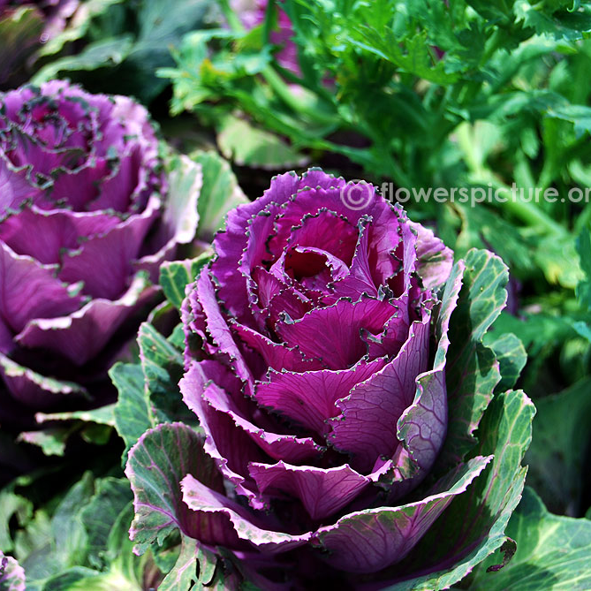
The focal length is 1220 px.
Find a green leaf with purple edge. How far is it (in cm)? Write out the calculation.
Location: (472, 352)
Opposite edges: (452, 465), (488, 251)
Size in the image = sqrt((488 - 452)^2 + (465 - 251)^2) = 217 px
Actual size: about 10.2 cm
Distance = focal length * actual size / size in the image = 1220 * 10.2 / 217 = 57.3 cm
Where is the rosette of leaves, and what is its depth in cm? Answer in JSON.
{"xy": [54, 240], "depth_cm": 68.1}
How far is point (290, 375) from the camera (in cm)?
53.1
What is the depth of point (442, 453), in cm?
57.9
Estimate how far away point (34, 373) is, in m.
0.700
